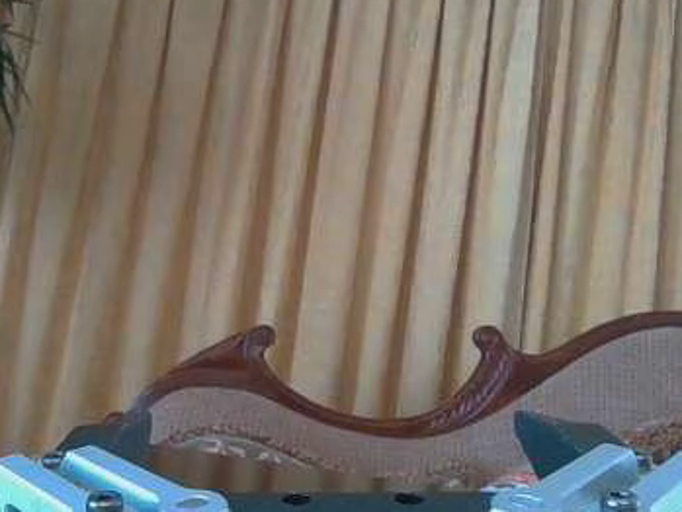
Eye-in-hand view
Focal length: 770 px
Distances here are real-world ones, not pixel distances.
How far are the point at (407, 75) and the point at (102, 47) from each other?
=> 0.98 metres
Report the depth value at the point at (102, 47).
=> 2.41 metres
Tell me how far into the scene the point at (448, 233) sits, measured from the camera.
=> 2.43 metres
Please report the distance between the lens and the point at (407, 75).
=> 2.49 metres
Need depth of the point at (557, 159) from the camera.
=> 2.53 metres
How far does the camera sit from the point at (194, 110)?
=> 2.43 metres
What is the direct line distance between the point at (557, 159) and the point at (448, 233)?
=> 0.45 metres
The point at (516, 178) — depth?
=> 2.45 metres
